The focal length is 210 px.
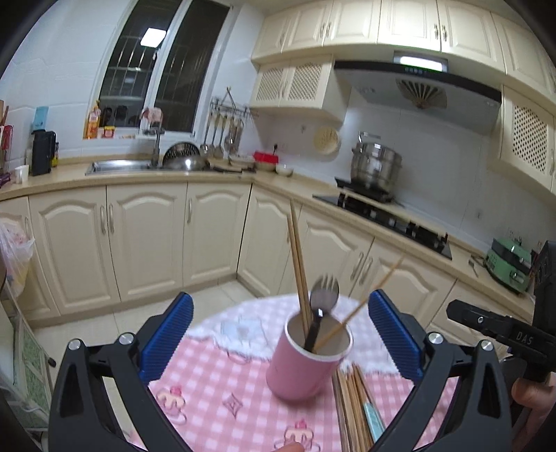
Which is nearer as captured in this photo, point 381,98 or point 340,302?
point 340,302

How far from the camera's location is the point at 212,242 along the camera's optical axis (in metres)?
1.26

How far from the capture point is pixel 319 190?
4.495 ft

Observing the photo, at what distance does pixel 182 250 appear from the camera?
112.5cm

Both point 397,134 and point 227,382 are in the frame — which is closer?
point 227,382

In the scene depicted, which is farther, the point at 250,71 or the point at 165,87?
the point at 250,71

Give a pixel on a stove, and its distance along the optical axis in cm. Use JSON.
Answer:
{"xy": [382, 216], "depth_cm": 90.5}

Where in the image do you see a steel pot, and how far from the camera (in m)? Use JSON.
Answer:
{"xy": [375, 167], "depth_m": 0.974}

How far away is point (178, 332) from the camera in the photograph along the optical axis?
9.0 cm

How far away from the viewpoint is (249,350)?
283mm

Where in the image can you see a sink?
[118,167]

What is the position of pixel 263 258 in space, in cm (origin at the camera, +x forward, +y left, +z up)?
(131.7, 10.0, -15.7)

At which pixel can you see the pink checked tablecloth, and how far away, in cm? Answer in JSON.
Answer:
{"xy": [215, 382], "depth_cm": 21.8}

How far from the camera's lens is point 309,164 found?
165.9 cm

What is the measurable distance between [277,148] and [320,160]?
48.2 centimetres

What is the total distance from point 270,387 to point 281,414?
0.04 metres

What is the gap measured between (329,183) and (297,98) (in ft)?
2.23

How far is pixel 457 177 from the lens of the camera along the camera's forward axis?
0.94 metres

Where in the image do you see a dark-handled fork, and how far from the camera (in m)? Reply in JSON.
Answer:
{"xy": [323, 296], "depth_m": 0.238}

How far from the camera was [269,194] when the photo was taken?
3.977ft

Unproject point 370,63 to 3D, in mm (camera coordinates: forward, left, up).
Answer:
(739, -446, 833)

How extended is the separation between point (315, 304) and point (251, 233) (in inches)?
45.25

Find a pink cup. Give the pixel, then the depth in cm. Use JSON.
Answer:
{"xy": [306, 358], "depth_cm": 18.2}
